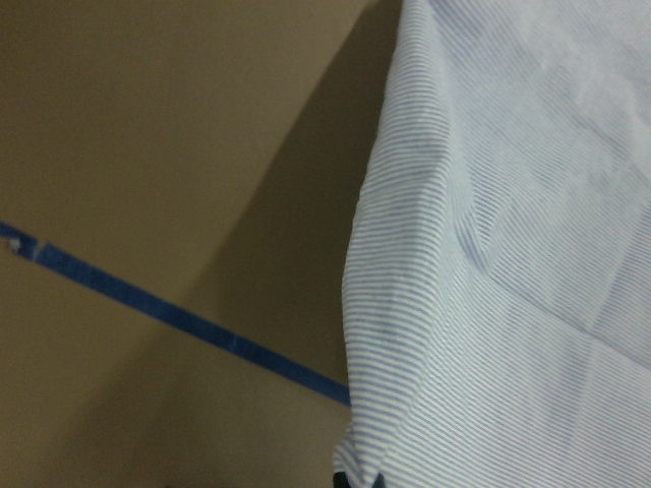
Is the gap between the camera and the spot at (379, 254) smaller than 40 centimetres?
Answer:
Yes.
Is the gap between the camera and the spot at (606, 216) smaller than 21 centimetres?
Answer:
No.
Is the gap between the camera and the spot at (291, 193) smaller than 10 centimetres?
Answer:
No.
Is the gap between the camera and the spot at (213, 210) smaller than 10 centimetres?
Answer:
No.
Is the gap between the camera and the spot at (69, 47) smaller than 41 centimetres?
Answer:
Yes.
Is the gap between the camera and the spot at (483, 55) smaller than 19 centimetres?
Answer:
No.
